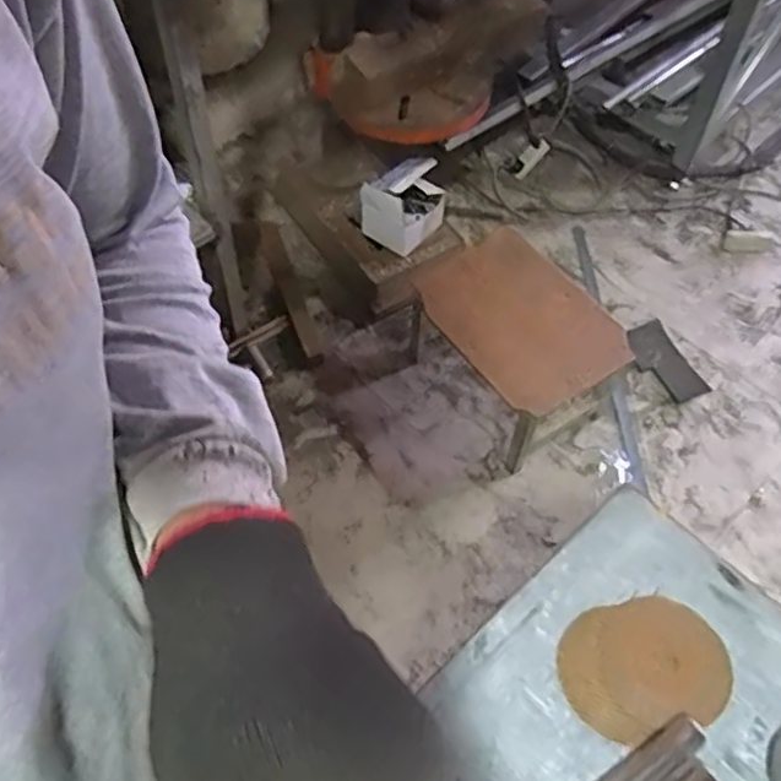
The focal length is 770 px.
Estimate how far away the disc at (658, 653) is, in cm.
50.4
